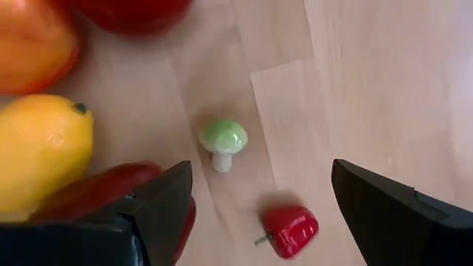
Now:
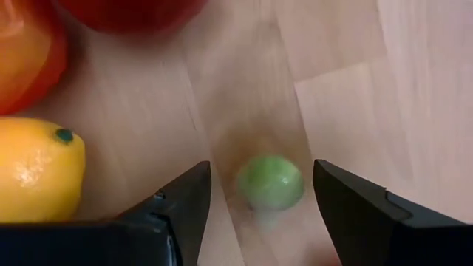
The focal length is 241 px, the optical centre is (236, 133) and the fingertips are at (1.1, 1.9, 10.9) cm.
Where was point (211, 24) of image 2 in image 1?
[189, 28]
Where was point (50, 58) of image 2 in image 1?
[72, 52]
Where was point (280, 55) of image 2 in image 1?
[240, 52]
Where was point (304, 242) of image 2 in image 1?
[256, 187]
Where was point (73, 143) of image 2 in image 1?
[85, 115]
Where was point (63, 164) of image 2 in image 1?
[80, 130]
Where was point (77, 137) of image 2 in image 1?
[88, 111]
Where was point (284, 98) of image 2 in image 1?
[243, 84]
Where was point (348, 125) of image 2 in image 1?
[287, 104]
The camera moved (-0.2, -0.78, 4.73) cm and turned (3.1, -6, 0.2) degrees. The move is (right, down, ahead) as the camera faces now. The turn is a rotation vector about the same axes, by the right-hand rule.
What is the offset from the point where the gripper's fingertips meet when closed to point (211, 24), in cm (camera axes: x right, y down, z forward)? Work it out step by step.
Match in image 1: (189, 28)
Lens distortion: small
Without the rotation = (189, 28) rotated by (-3.1, 6, -0.2) degrees = (215, 45)
Shift in y = 45 − 24 = 21 px
Pixels from centre = 45 − 133 = -88 px
Depth = (focal length × move down − pixels from centre × move ahead) / shift = (241 × (-0.78) − (-88) × 4.73) / 21 = (-187.98 − (-416.24)) / 21 = 228.26 / 21 = 10.9 cm
Right of the camera = (x − centre x) × depth / focal length = (211 − 236) × 10.9 / 241 = -1.1 cm
Down from the camera = (y − centre y) × depth / focal length = (24 − 133) × 10.9 / 241 = -4.9 cm
From the fingertips = (right, down, depth) − fingertips = (-1.1, -4.9, 10.9) − (1.1, 1.9, 10.9) = (-2.2, -6.8, 0.0) cm
Between the fingers? no
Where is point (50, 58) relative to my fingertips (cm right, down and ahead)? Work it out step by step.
Match in image 1: (72, 52)
Lens distortion: small
Without the rotation = (72, 52) rotated by (-3.1, 6, -0.2) degrees = (109, 71)
Shift in x = 109 − 50 = 59 px
Pixels from centre = 109 − 236 = -127 px
Depth = (focal length × move right − pixels from centre × move ahead) / shift = (241 × (-0.2) − (-127) × 4.73) / 59 = (-48.2 − (-600.71)) / 59 = 552.51 / 59 = 9.4 cm
Right of the camera = (x − centre x) × depth / focal length = (50 − 236) × 9.4 / 241 = -7.3 cm
Down from the camera = (y − centre y) × depth / focal length = (58 − 133) × 9.4 / 241 = -2.9 cm
From the fingertips = (right, down, depth) − fingertips = (-7.3, -2.9, 9.4) − (1.1, 1.9, 10.9) = (-8.4, -4.8, -1.5) cm
Between the fingers? no
